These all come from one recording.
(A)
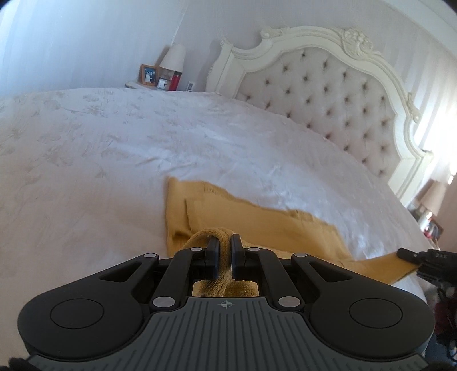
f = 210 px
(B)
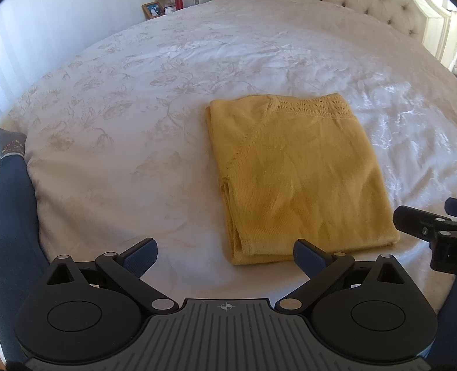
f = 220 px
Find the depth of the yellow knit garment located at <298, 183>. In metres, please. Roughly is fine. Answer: approximately 0.22 m
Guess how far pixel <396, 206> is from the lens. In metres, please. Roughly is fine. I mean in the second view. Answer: approximately 0.22 m
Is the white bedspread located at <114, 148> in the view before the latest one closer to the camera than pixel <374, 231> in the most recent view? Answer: no
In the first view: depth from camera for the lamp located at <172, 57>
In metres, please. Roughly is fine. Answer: approximately 1.42 m
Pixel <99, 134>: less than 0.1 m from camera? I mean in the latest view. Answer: no
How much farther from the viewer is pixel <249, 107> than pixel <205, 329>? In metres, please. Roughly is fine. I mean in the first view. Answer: approximately 1.23 m
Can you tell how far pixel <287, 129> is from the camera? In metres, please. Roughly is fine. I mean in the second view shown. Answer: approximately 0.26 m
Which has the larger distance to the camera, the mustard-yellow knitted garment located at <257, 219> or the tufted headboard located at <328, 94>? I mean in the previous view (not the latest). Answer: the tufted headboard
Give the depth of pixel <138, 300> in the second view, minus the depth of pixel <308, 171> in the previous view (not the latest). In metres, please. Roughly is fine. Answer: -0.80 m
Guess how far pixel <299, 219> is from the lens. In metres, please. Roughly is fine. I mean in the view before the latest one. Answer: approximately 0.48 m
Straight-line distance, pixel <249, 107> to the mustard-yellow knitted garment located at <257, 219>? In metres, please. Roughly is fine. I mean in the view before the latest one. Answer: approximately 1.05 m
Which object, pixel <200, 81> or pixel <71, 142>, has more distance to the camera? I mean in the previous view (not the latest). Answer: pixel <200, 81>
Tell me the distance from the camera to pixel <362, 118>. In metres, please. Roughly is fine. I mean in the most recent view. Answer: approximately 0.32 m
